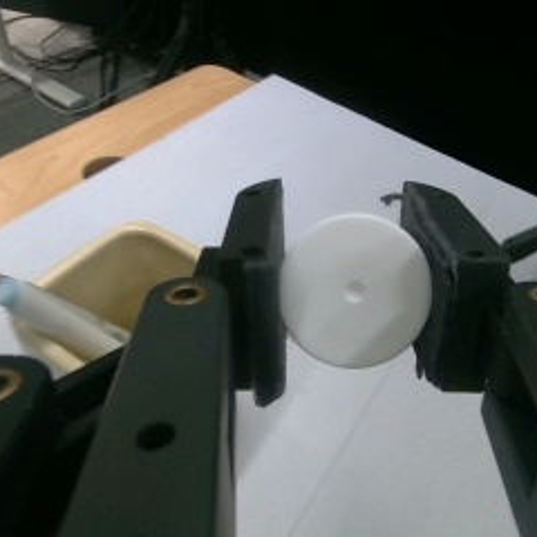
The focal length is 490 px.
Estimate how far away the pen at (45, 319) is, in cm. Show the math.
Physical size: about 1.5 cm
Edge pixels: (39, 332), (57, 296)
Apparent size = sqrt((57 - 39)^2 + (332 - 296)^2) = 40 px
Distance = focal length * physical size / apparent size = 490 * 1.5 / 40 = 18.4 cm
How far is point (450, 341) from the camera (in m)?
0.089
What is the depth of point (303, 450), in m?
0.288
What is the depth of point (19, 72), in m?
1.589
